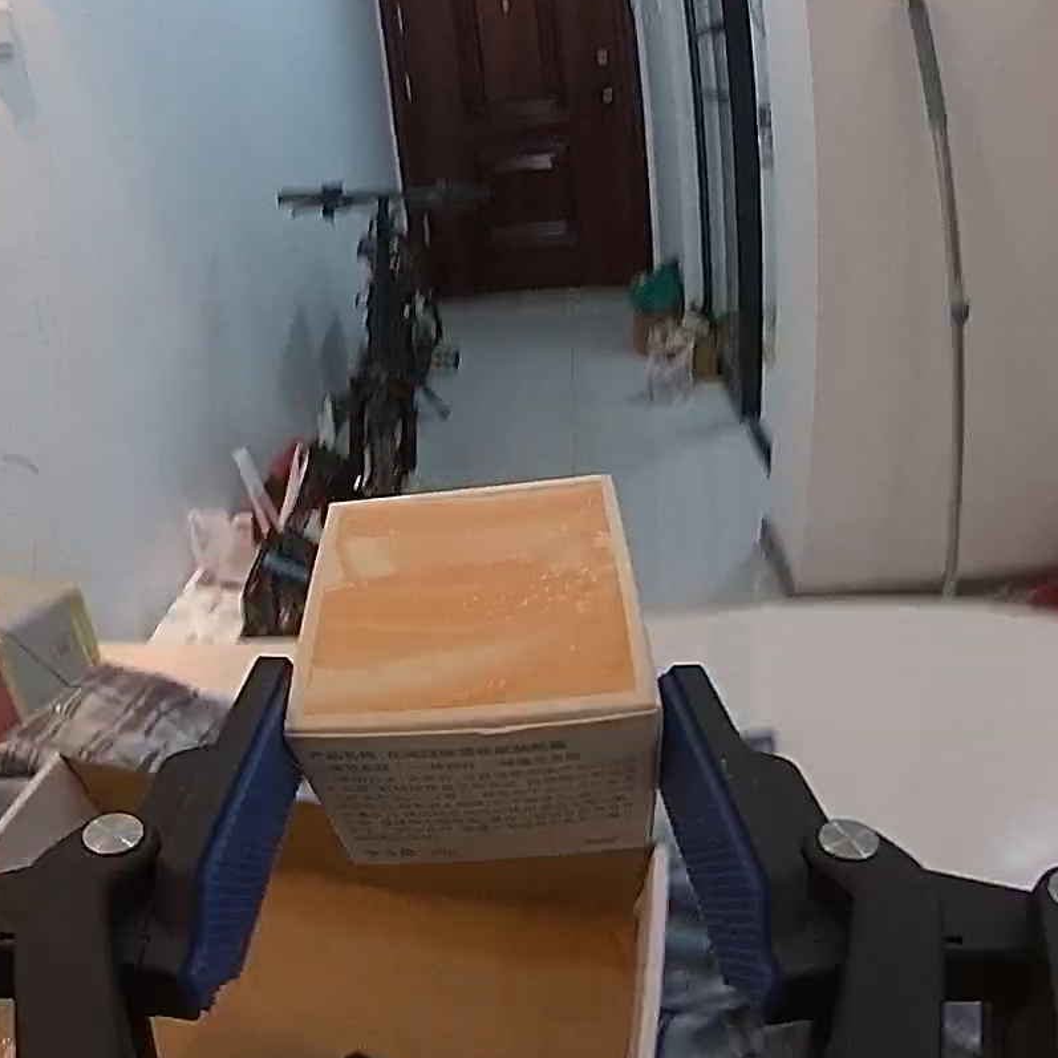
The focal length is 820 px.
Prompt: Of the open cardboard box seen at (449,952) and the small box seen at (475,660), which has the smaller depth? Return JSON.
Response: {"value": "small box"}

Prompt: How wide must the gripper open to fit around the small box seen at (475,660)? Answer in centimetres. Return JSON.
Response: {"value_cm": 4.8}

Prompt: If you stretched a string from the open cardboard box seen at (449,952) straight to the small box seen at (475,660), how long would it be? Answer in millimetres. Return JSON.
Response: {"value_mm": 189}

